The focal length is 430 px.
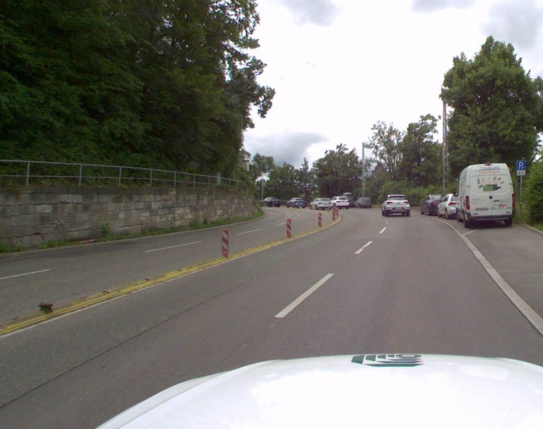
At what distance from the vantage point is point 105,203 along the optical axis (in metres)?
17.7

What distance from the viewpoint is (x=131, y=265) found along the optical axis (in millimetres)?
11095

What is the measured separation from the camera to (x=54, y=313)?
6.46 m

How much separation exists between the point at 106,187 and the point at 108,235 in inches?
69.8

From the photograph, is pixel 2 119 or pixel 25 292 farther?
pixel 2 119

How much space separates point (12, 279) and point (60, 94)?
962 centimetres

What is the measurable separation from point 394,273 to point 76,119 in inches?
594

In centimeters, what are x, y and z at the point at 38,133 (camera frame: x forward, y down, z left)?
(1725, -283, 766)

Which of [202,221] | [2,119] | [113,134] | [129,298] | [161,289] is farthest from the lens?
[202,221]

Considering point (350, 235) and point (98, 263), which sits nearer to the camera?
point (98, 263)

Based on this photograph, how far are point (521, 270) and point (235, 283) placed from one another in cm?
525

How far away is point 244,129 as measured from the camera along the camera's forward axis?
111 feet

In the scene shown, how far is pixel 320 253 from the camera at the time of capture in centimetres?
1124

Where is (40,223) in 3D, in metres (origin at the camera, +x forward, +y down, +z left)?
(15.24, 0.22, 6.64)

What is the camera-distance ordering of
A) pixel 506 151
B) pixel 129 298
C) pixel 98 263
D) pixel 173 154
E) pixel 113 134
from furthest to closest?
pixel 506 151, pixel 173 154, pixel 113 134, pixel 98 263, pixel 129 298

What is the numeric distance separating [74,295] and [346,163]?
5890 cm

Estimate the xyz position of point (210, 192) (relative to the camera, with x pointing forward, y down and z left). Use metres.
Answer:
(25.85, -1.29, 3.07)

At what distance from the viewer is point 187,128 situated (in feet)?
84.0

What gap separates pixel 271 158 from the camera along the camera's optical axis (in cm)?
5679

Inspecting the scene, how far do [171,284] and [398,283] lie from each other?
12.9ft

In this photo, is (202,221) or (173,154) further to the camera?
(173,154)

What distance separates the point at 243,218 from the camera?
31.2 m

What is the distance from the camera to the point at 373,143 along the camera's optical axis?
6605 cm
